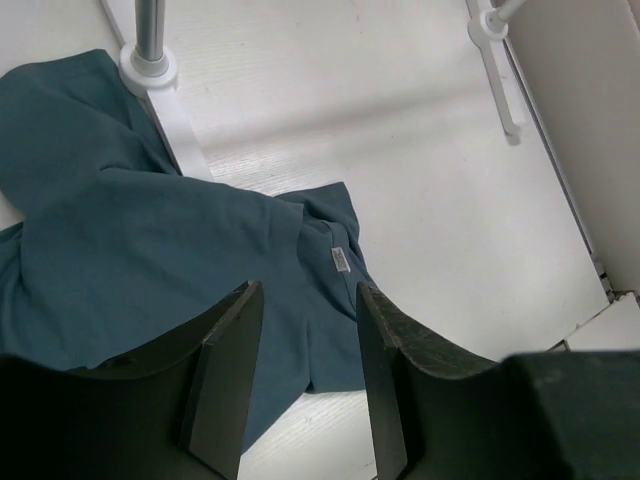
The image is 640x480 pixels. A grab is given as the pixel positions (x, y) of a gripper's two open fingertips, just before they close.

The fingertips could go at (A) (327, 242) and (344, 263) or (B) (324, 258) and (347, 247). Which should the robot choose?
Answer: B

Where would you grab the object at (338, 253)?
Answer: [[327, 266], [350, 255]]

